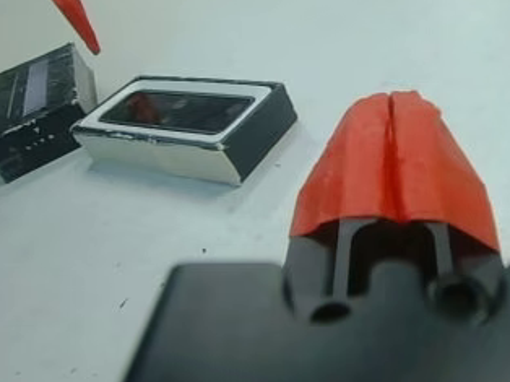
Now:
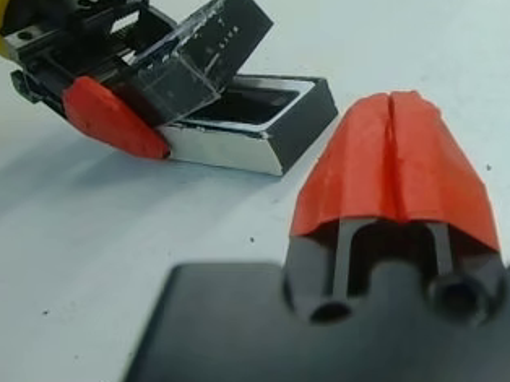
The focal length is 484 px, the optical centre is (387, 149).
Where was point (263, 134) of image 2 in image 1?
[219, 144]
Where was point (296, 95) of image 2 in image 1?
[252, 101]
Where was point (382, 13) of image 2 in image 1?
[349, 16]
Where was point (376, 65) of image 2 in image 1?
[341, 69]
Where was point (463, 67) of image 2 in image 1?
[429, 72]
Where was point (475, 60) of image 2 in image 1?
[440, 66]
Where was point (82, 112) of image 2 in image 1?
moved
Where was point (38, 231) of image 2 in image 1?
out of view
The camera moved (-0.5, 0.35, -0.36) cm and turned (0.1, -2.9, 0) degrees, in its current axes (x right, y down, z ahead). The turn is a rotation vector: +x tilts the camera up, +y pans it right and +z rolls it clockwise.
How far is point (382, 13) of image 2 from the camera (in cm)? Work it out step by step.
Match in image 1: (349, 16)
Lens distortion: small
Without the rotation = (349, 16) rotated by (-0.1, 2.9, 0) degrees = (374, 17)
Shift in x = 374 - 382 = -8 px, too small to triangulate
Depth by eye ≈ 30.7 cm
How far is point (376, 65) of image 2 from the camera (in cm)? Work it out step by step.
Match in image 1: (341, 69)
Lens distortion: small
Without the rotation = (341, 69) rotated by (-0.1, 2.9, 0) degrees = (366, 70)
Shift in x = 366 - 376 = -10 px
Pixels from centre = 366 - 387 = -21 px
Depth = (focal length × move right - pixels from centre × move ahead) / shift = (484 × (-0.5) - (-21) × (-0.36)) / (-10) = (-242 - 7.56) / (-10) = -249.56 / (-10) = 25.0 cm
